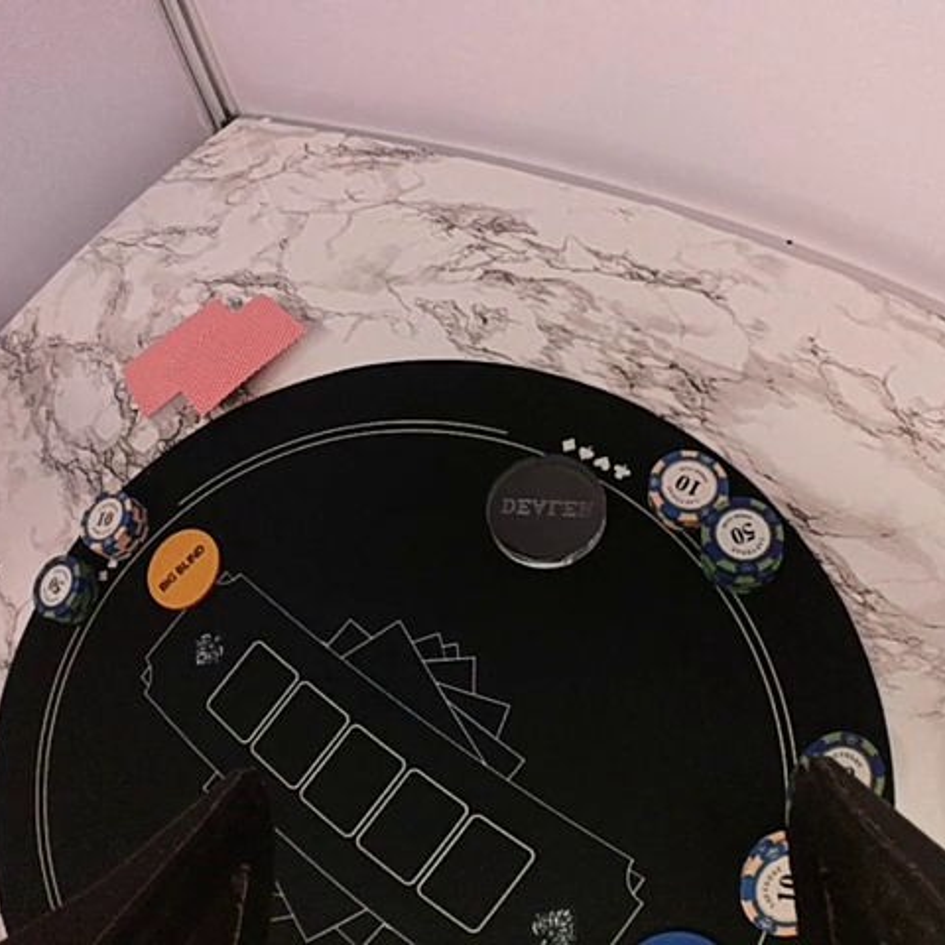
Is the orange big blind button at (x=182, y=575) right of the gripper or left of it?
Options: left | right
left
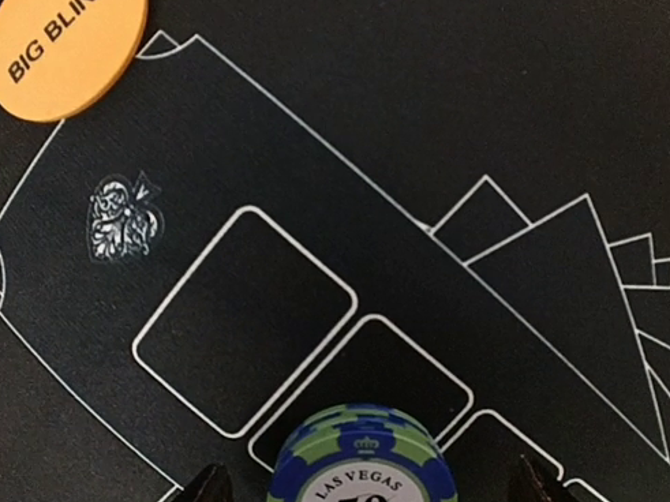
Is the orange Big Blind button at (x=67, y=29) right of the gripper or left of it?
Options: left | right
left
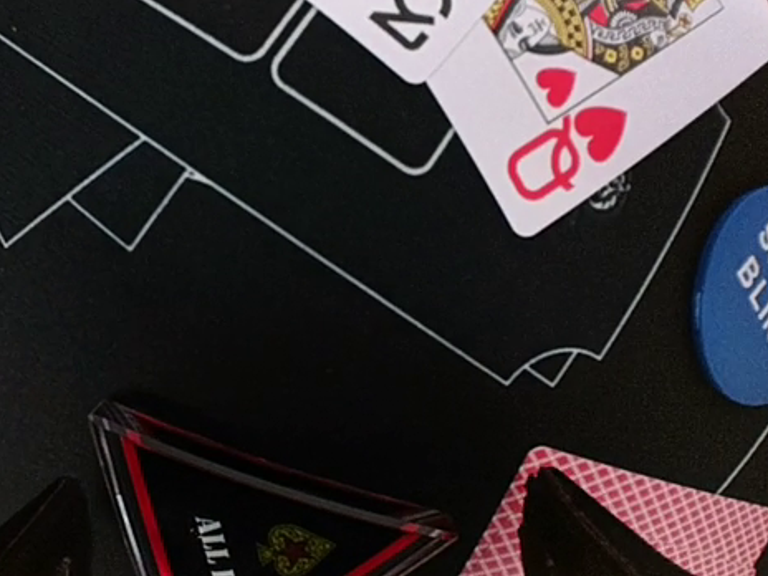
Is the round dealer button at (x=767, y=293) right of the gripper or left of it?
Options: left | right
right
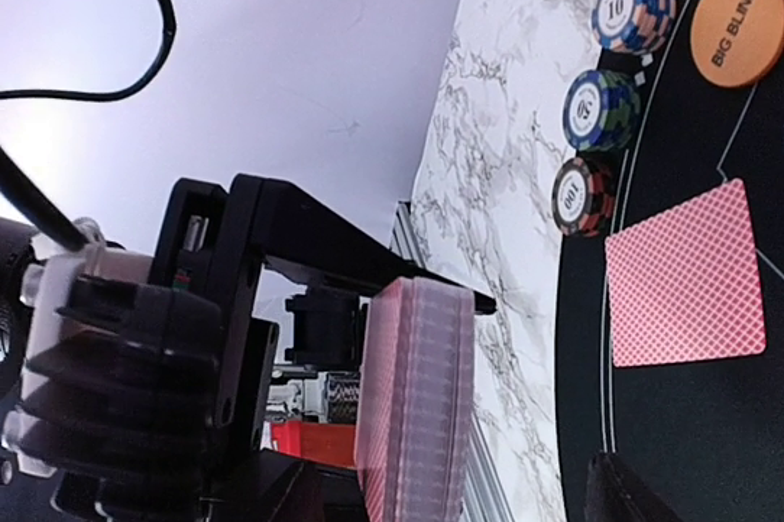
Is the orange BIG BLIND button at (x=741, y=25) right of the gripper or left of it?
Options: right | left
right
